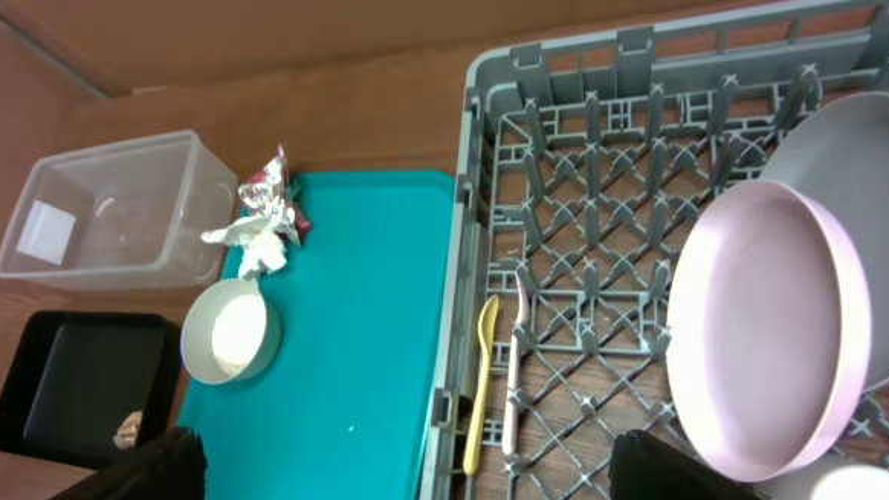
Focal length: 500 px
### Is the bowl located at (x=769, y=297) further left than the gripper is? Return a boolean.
false

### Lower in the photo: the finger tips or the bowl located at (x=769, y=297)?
the finger tips

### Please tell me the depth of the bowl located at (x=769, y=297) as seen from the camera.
31.5 cm

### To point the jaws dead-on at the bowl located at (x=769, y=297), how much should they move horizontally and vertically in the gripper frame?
right 23.1 cm and down 7.4 cm

